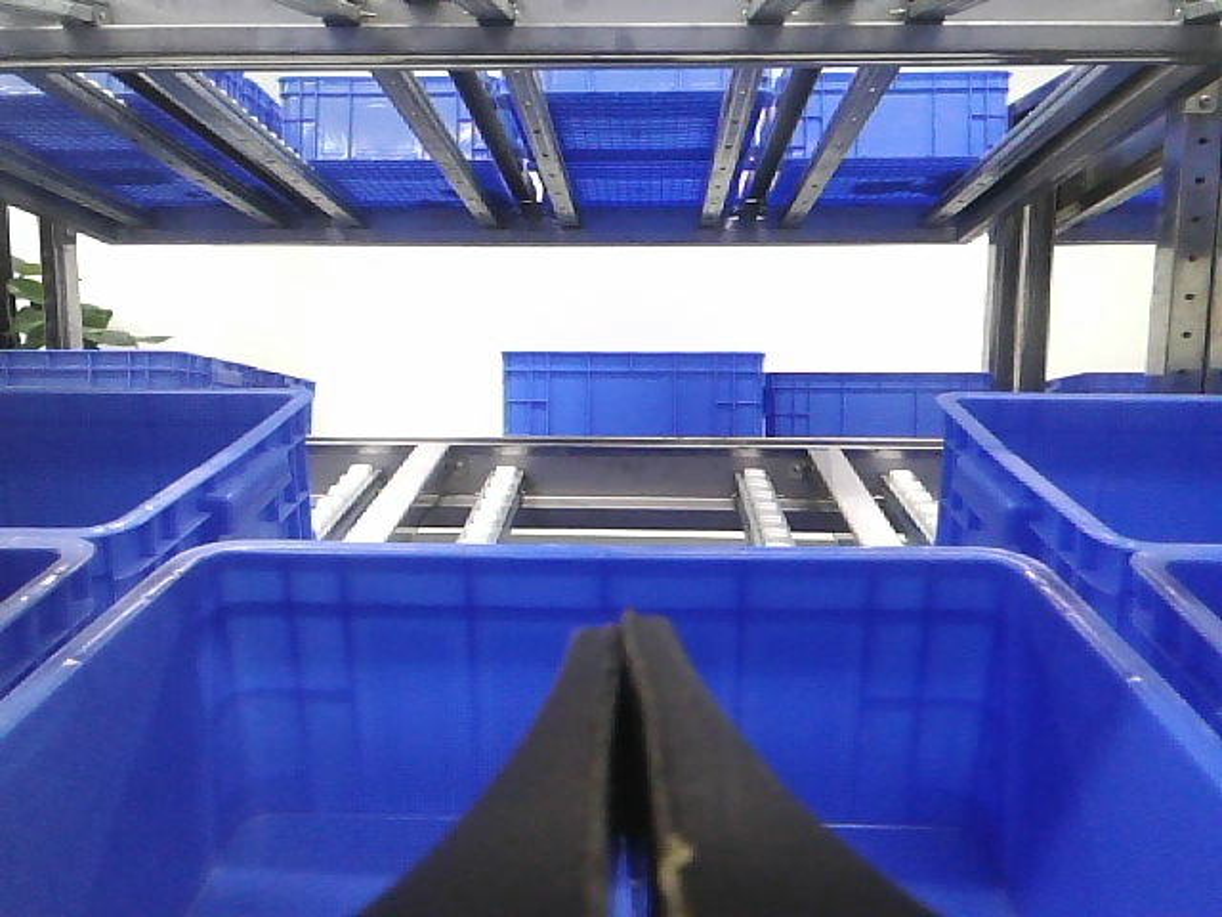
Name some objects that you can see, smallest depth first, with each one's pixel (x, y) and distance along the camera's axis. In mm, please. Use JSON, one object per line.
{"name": "blue plastic bin", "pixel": [1173, 621], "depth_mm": 405}
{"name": "blue plastic bin", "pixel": [44, 583], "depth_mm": 433}
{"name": "blue plastic bin", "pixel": [275, 730], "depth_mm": 494}
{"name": "blue plastic bin", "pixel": [1079, 486], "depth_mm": 728}
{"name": "blue plastic bin", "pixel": [147, 478], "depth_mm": 806}
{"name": "metal shelving rack", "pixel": [596, 491], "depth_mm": 1097}
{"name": "metal shelving rack", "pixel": [1138, 109], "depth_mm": 1143}
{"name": "blue plastic bin", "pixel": [42, 369], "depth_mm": 1218}
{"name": "blue plastic bin", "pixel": [545, 394], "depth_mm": 1333}
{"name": "blue plastic bin", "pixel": [632, 138], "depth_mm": 1411}
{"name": "blue plastic bin", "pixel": [928, 130], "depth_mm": 1417}
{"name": "blue plastic bin", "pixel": [48, 130], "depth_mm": 1487}
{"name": "blue plastic bin", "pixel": [797, 404], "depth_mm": 1519}
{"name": "blue plastic bin", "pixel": [323, 117], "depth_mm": 1542}

